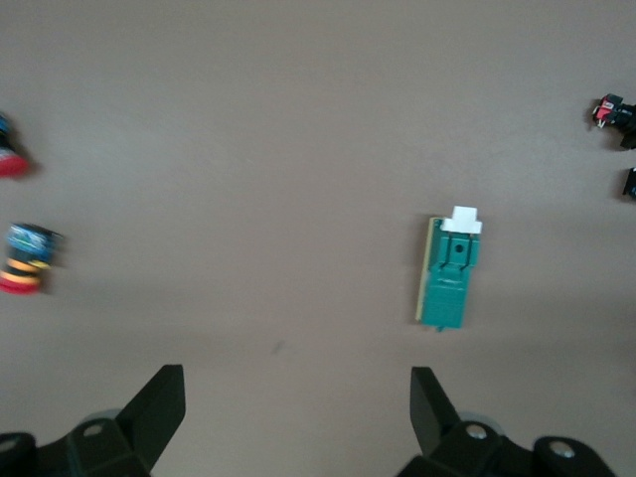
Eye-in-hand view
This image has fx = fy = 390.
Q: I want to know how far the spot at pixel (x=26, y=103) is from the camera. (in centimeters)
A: The spot at pixel (x=26, y=103) has a depth from the camera of 43.3 cm.
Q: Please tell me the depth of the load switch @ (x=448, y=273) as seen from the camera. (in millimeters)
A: The load switch @ (x=448, y=273) is at a depth of 415 mm.
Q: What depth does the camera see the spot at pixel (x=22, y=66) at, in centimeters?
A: From the lens, the spot at pixel (x=22, y=66) is about 43.1 cm away.
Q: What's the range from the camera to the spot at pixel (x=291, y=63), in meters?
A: The camera is separated from the spot at pixel (x=291, y=63) by 0.432 m.
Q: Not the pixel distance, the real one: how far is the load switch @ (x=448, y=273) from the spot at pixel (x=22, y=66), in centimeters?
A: Measured point to point, the load switch @ (x=448, y=273) and the spot at pixel (x=22, y=66) are 52.8 cm apart.
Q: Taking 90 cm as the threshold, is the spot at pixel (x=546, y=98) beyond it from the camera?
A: No
